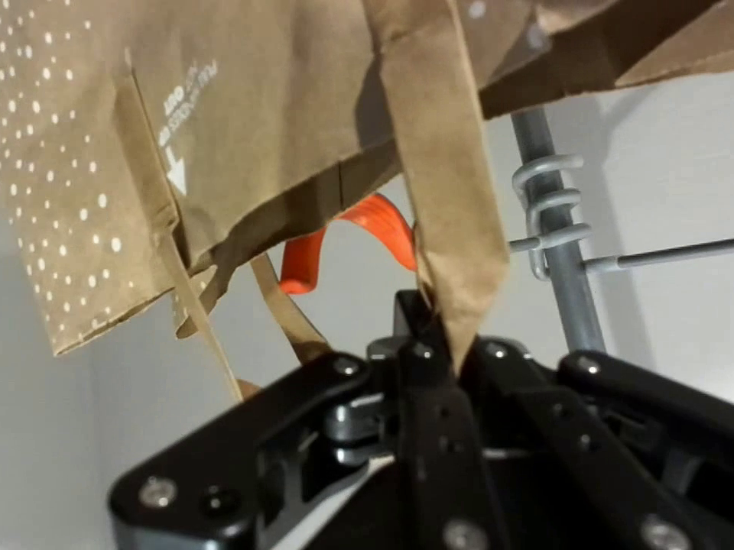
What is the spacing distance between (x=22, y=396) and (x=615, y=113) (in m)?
1.28

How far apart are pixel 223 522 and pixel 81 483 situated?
144.1cm

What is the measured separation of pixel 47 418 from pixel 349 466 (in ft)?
4.50

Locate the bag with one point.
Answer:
(144, 123)

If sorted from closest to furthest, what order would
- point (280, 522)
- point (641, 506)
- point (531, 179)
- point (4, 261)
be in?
point (641, 506)
point (280, 522)
point (531, 179)
point (4, 261)

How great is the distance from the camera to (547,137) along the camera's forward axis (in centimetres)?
49.9

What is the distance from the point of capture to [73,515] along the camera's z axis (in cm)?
126.4

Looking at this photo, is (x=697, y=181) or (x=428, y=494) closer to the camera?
(x=428, y=494)

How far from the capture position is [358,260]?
0.83 metres

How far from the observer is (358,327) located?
2.720ft

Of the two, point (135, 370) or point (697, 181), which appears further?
point (135, 370)

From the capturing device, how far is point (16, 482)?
3.860 feet

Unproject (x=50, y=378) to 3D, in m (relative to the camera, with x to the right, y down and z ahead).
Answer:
(-0.741, 0.242, 1.263)

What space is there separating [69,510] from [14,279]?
550 millimetres

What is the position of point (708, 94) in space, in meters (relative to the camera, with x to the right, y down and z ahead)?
(0.319, -0.170, 0.550)

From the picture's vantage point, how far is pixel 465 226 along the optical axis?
127 mm

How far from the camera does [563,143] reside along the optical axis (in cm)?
63.4

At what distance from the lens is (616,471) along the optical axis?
0.279ft
